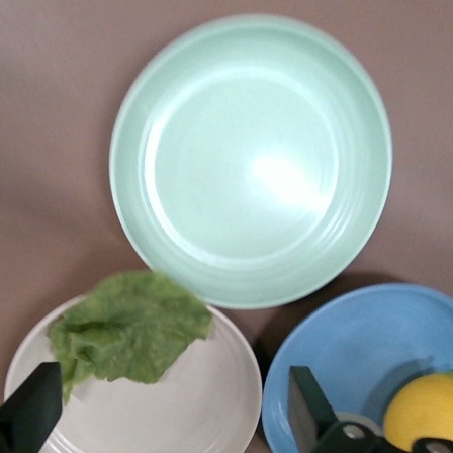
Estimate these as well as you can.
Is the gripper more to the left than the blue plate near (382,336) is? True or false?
True.
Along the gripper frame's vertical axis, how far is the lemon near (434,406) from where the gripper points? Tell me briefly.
It's 0.080 meters down in the gripper's frame.
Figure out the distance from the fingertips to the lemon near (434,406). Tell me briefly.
It's 0.243 meters.
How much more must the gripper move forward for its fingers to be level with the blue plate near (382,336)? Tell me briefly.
0.166 meters more.
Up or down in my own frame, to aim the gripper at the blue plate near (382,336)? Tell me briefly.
Shift down.
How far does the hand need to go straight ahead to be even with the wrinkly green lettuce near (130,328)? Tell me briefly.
0.129 meters from the fingertips.
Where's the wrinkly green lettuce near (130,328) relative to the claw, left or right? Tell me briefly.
Left, as far as I can tell.
